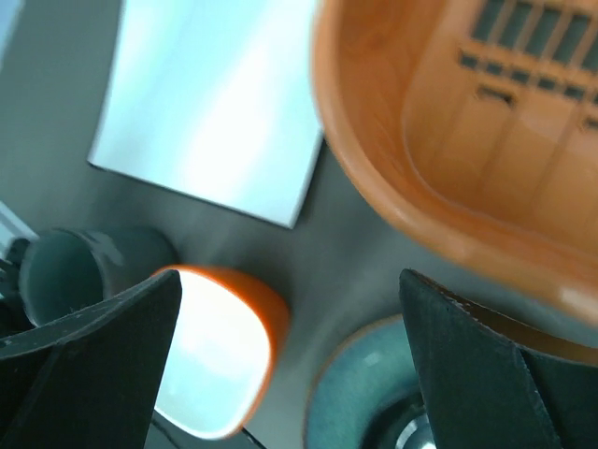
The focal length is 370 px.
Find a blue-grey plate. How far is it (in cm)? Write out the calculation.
Location: (368, 374)
Edge pixels: (330, 358), (381, 410)
Apparent size = √((381 - 330)² + (410 - 358)²) = 73 px
Actual size ≈ 5.1 cm
Depth = focal length × actual size / apparent size = 370 × 5.1 / 73 = 25.8 cm
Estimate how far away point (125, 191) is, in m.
0.36
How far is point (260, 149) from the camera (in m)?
0.30
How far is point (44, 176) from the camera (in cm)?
39.2
